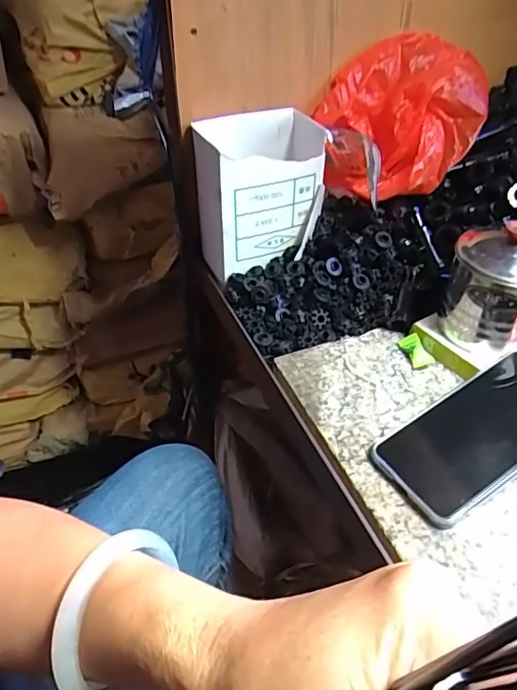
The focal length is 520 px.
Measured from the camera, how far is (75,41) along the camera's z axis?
33.68 inches

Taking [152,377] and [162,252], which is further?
[152,377]

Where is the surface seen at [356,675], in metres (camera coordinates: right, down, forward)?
(0.025, 0.084, 0.131)

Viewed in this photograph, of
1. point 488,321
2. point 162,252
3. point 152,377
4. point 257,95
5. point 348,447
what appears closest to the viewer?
point 348,447

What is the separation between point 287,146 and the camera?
22.95 inches

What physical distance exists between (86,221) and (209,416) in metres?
0.478

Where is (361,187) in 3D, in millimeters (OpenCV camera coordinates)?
(112, -171, 564)

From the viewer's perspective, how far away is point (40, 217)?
3.092 ft

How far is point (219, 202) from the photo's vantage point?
20.11 inches

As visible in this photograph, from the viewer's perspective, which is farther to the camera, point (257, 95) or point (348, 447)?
point (257, 95)

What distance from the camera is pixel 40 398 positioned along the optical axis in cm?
127.1

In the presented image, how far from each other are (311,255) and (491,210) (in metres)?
0.181

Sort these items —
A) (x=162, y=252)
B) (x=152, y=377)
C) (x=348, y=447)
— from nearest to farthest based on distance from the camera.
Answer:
(x=348, y=447) → (x=162, y=252) → (x=152, y=377)

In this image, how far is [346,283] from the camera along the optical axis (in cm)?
53.1

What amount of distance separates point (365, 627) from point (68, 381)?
126.5 cm

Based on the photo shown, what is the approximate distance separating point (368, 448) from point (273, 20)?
40.9cm

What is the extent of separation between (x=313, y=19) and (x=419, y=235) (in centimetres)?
24.1

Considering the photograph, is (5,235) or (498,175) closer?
(498,175)

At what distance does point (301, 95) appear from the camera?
1.895 ft

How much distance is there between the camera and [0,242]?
0.977 meters

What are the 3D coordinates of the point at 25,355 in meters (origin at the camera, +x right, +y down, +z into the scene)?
(-0.530, 0.023, 1.179)

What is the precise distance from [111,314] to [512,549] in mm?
952

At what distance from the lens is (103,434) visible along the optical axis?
133.6 cm
